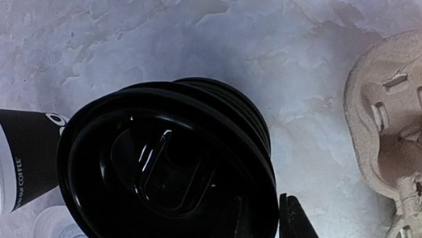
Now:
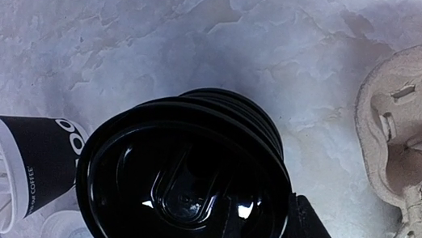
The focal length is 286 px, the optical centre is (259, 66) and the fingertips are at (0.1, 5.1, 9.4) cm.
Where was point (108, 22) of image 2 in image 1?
[98, 16]
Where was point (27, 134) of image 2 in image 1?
[17, 127]
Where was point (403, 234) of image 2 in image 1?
[397, 227]
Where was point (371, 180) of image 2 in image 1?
[362, 170]
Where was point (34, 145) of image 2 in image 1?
[23, 137]
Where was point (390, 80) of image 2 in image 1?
[381, 68]
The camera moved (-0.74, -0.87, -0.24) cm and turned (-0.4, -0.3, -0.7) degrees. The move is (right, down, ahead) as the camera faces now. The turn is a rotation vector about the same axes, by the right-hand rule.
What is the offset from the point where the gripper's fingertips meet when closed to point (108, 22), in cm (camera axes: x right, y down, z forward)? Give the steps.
Match in image 1: (98, 16)
Lens distortion: too large to triangulate
Depth by eye ≈ 23.4 cm
Right of the camera ≈ -13.7 cm
Down from the camera ≈ -4.0 cm
From the fingertips = (right, down, depth) − fingertips = (-13.7, -4.0, 23.4) − (0.1, 5.1, 9.4) = (-13.8, -9.1, 14.0) cm
Would the fingertips close on that exact spot? no
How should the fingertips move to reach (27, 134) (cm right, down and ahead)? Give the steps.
Match in image 1: (17, 127)
Lens distortion: too large to triangulate
Depth by eye ≈ 15.2 cm
Right of the camera ≈ -16.5 cm
Down from the camera ≈ 4.9 cm
From the fingertips = (right, down, depth) − fingertips = (-16.5, 4.9, 15.2) − (0.1, 5.1, 9.4) = (-16.6, -0.2, 5.8) cm
Would the fingertips close on that exact spot? no
